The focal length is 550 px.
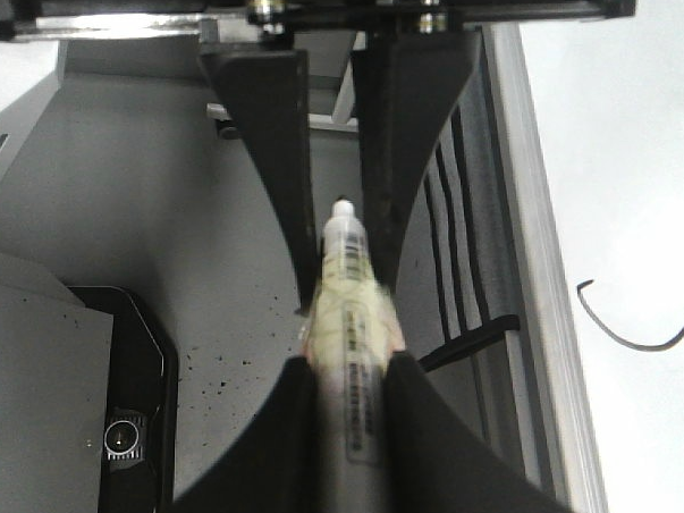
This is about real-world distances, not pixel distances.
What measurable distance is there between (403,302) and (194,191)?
0.681m

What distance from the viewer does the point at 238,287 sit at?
44.39 inches

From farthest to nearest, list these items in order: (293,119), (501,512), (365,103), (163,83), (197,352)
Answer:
(163,83)
(197,352)
(365,103)
(293,119)
(501,512)

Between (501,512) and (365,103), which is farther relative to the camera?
(365,103)

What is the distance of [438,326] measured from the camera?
549 mm

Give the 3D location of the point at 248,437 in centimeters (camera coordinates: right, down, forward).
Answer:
(-1.4, 2.7, 8.3)

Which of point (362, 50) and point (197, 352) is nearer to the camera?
point (362, 50)

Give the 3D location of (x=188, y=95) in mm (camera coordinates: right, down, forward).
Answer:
(-349, -366, 1273)

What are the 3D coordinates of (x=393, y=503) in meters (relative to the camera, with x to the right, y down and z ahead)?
(0.008, 0.039, 0.089)

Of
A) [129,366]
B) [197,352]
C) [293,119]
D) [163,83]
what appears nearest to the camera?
[293,119]

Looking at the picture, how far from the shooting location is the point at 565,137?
33.7cm

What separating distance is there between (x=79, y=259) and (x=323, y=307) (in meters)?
1.090

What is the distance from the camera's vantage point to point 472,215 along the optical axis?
48.9 centimetres

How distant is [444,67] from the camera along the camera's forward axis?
12.5 cm

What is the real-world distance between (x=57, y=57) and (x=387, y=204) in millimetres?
380

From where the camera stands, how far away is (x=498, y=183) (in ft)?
1.475

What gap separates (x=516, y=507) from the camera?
0.212ft

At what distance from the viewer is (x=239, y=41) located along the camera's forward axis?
0.375 ft

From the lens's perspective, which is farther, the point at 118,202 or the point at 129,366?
the point at 118,202

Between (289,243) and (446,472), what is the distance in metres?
0.081

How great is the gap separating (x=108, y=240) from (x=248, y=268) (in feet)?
0.920

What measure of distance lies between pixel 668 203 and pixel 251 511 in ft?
0.956

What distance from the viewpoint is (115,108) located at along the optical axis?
123.0 cm
